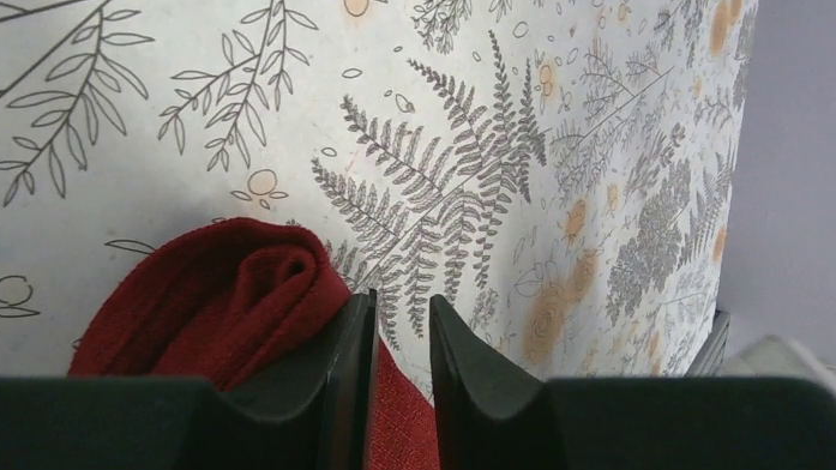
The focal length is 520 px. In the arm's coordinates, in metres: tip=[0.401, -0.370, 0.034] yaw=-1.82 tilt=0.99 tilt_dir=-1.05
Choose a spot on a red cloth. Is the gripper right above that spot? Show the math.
Red cloth: at (236, 291)
Going straight down, the gripper lands at: (355, 284)
Gap right in the image ~ -0.047 m
Gap up in the image ~ 0.014 m
Image right, in the arm's axes = (cos(yaw), sin(yaw)) = (cos(-1.82), sin(-1.82)) = (-0.247, -0.969)
Image up, in the arm's axes = (-sin(yaw), cos(yaw)) = (0.969, -0.247)
Move = gap right * image right + gap up * image up = -0.047 * (-0.247, -0.969) + 0.014 * (0.969, -0.247) = (0.025, 0.042) m
Target = tip + move = (0.401, -0.370) + (0.025, 0.042) = (0.426, -0.328) m
Distance to move = sqrt(0.025**2 + 0.042**2) = 0.049 m
Lined up (within 0.02 m)? 0.049 >= 0.02, so no
